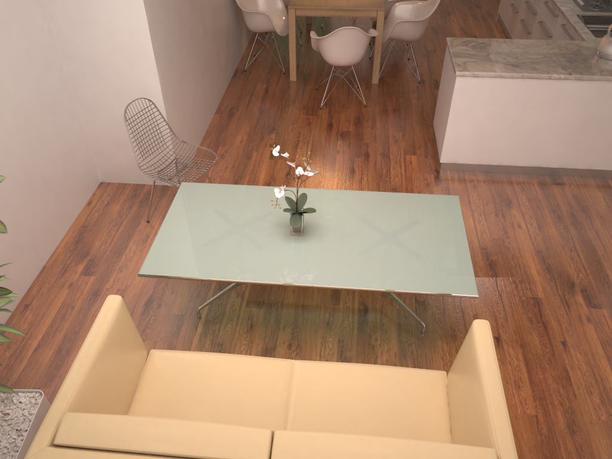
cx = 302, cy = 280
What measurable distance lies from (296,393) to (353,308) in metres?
1.09

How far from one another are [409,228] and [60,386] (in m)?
2.28

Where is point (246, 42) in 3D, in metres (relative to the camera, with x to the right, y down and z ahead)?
(-0.73, -3.14, 6.94)

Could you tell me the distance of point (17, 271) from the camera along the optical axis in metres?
3.54

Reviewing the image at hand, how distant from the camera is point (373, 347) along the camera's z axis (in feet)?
10.7

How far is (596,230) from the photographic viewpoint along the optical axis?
4.09 metres

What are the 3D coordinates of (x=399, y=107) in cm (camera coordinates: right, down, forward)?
(104, -185, 564)

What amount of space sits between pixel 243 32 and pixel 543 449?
6.01 meters

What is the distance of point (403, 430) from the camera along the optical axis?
2.39 metres

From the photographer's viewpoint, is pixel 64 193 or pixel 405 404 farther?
pixel 64 193

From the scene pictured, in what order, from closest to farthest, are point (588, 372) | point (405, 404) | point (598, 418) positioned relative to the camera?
point (405, 404) < point (598, 418) < point (588, 372)

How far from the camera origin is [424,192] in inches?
176

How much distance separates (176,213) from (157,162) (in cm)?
130

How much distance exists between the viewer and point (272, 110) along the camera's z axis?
5.62 metres

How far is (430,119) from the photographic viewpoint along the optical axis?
214 inches

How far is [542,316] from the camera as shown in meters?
3.44

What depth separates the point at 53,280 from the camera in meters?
3.73

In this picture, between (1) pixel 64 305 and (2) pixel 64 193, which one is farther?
(2) pixel 64 193

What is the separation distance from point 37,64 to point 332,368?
2919 millimetres

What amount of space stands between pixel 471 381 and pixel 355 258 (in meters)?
1.04

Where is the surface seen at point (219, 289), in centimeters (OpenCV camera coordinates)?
(-58, 6, 365)

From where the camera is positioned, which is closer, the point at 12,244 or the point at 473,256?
the point at 12,244

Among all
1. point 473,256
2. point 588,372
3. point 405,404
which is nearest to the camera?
point 405,404
